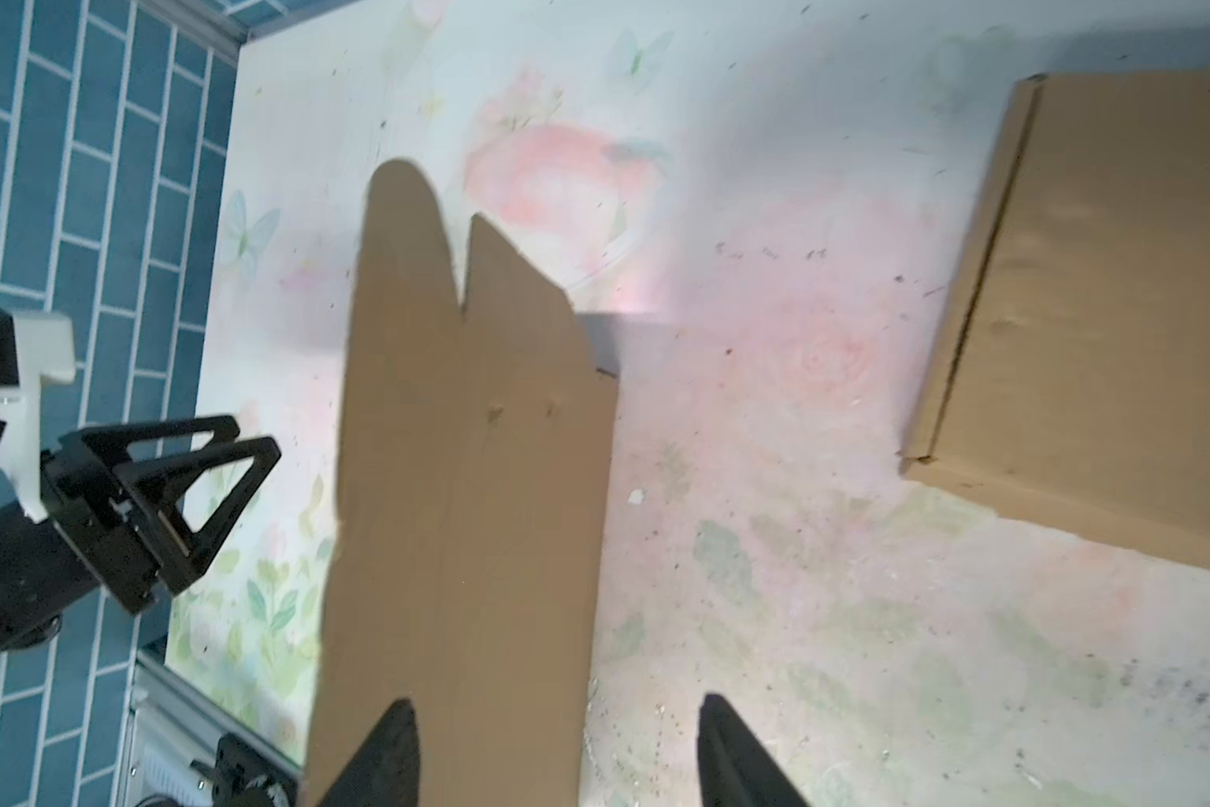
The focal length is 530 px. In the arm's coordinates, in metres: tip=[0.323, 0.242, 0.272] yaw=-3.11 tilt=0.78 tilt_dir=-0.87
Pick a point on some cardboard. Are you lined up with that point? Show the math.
Cardboard: pixel (1106, 409)
Going straight down, the gripper lands at: (772, 557)
Gap right in the image: about 0.135 m
Gap up in the image: about 0.068 m
Image right, in the arm's axes = (cos(yaw), sin(yaw)) = (cos(-3.11), sin(-3.11)) = (-1.000, -0.032)
Image up, in the arm's axes = (-sin(yaw), cos(yaw)) = (0.032, -1.000)
Move = gap right * image right + gap up * image up = 0.135 * (-1.000, -0.032) + 0.068 * (0.032, -1.000) = (-0.133, -0.072) m
Target = tip + move = (0.323, 0.242) + (-0.133, -0.072) = (0.190, 0.170) m
Distance to move = sqrt((-0.133)^2 + (-0.072)^2) = 0.151 m
Lined up (within 0.02 m)? 0.151 >= 0.02, so no
